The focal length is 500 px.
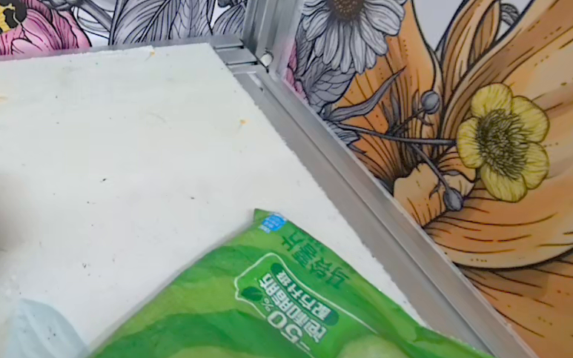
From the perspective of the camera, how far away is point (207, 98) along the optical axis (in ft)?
1.279

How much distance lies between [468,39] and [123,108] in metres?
0.227

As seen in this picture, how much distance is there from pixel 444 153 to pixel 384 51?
8.6 centimetres

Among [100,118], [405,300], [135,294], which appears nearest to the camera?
[135,294]

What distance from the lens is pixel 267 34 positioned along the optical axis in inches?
19.91

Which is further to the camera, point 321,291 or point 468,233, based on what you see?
point 468,233

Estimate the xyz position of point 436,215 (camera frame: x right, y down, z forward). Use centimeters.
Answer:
(9.6, 2.4, 40.4)

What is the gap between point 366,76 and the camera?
17.36 inches

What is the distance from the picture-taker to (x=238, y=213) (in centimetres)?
30.8

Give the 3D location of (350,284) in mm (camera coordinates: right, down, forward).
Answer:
(27, 49, 269)

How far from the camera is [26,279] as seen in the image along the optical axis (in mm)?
230

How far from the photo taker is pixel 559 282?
0.342 meters

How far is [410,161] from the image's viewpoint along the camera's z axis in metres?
0.416

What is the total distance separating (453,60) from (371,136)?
91 mm

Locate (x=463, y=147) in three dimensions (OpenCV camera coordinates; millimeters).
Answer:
(106, -19, 378)

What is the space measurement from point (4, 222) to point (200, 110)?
0.558 ft

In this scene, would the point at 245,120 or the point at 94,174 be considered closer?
the point at 94,174

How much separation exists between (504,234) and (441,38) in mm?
123

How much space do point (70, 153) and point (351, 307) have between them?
187 mm

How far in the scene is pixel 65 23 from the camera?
416mm

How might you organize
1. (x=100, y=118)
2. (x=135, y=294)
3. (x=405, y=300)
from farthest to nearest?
(x=100, y=118) → (x=405, y=300) → (x=135, y=294)

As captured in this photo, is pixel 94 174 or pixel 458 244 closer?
pixel 94 174

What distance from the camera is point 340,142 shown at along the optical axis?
457 millimetres
